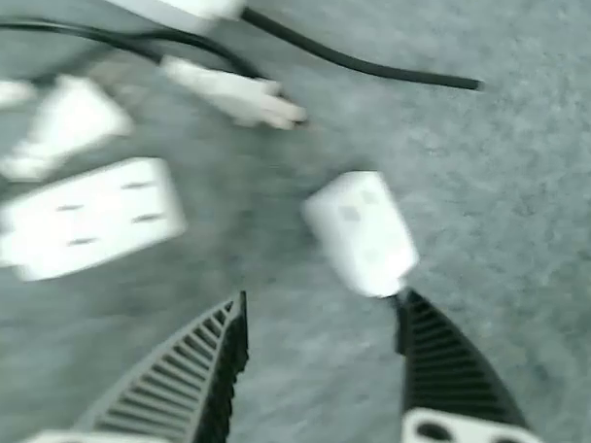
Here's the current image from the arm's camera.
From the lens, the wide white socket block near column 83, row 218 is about 14.1 centimeters away.
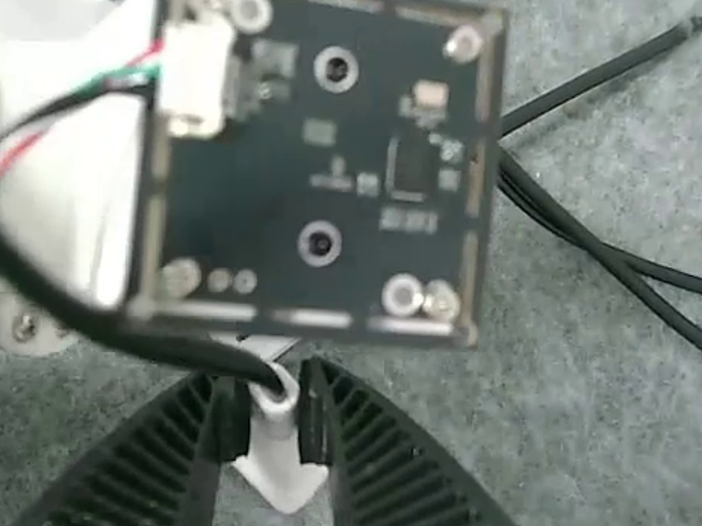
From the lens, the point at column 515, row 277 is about 21.3 centimeters away.
